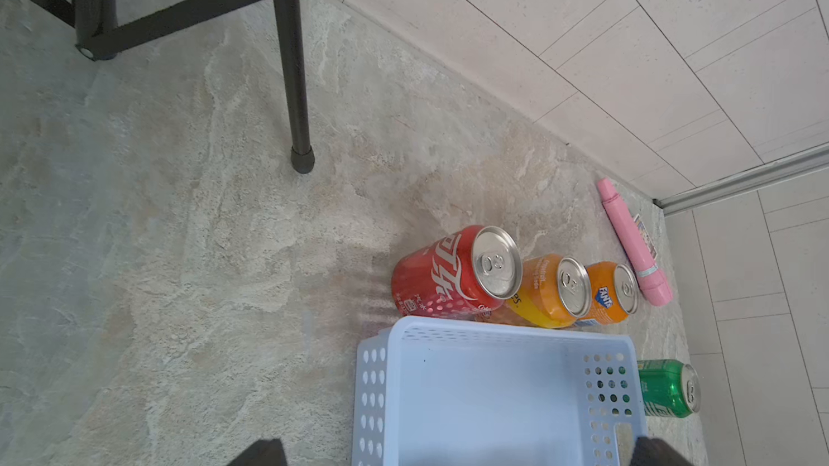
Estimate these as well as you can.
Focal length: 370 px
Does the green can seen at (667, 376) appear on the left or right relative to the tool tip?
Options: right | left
right

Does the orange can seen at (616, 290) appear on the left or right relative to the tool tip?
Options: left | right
right

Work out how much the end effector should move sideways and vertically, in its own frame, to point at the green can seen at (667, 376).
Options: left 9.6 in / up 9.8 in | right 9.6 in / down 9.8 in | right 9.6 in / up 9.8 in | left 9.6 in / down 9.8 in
right 9.6 in / down 9.8 in

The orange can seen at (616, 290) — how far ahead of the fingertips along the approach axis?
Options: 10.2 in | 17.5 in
10.2 in

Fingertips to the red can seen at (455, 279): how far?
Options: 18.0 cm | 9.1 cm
18.0 cm

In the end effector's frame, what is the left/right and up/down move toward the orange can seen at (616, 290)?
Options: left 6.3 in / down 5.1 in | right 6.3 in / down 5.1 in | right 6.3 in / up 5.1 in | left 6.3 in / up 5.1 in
right 6.3 in / down 5.1 in

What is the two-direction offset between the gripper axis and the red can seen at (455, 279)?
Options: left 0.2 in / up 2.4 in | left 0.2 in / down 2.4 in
left 0.2 in / down 2.4 in

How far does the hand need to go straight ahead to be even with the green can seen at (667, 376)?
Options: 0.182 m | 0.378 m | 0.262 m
0.262 m

